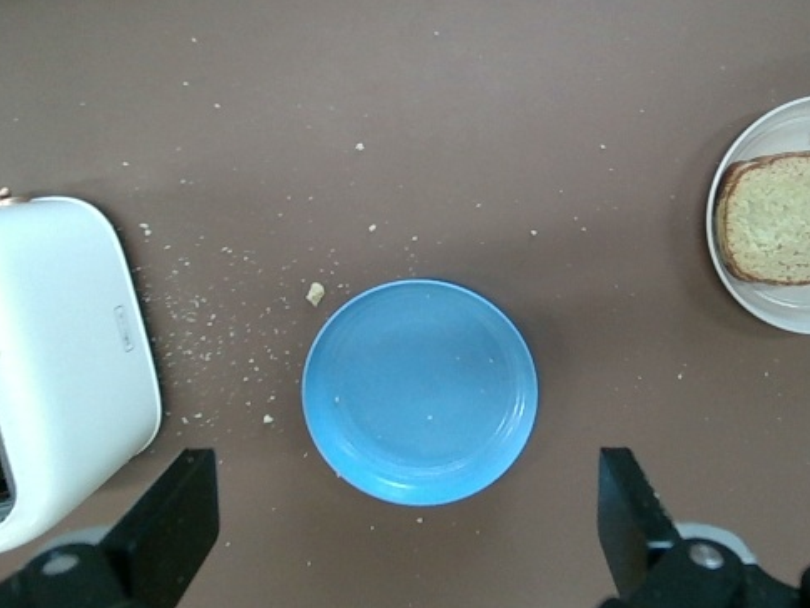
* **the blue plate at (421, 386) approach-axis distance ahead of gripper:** 39 cm
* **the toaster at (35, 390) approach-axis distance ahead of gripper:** 24 cm
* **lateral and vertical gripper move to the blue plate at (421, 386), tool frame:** 2 cm left / 12 cm down
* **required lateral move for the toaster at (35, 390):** Left
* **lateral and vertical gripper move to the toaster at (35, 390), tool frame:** 25 cm left / 7 cm down
